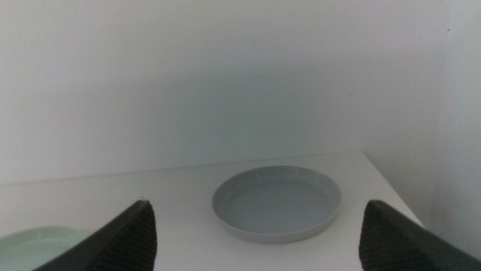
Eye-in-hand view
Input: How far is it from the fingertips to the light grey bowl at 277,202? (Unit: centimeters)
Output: 39.8cm
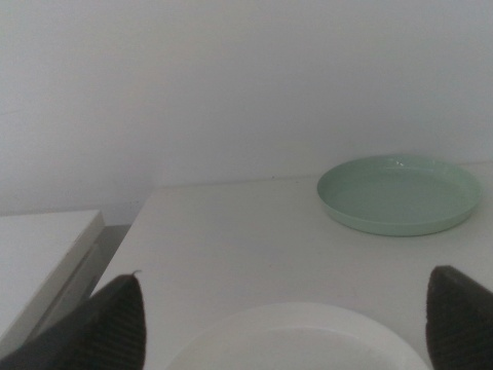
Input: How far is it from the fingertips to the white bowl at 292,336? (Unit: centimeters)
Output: 26.6cm
